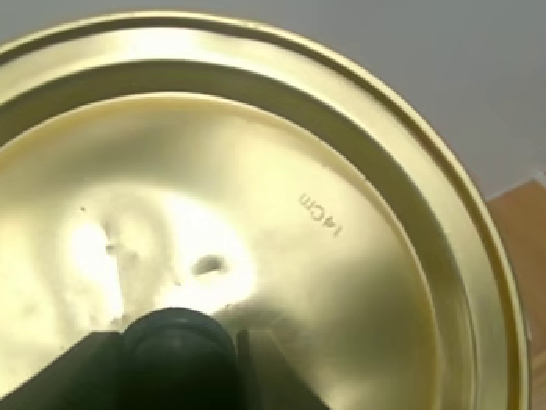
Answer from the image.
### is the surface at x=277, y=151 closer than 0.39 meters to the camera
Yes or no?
yes

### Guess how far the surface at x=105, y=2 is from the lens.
27.6 centimeters

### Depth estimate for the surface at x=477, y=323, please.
15.6 centimeters

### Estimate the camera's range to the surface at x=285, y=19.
33.2 centimeters

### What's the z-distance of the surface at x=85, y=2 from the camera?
27.1 centimeters

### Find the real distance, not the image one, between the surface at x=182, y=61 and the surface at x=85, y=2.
13.8 centimeters

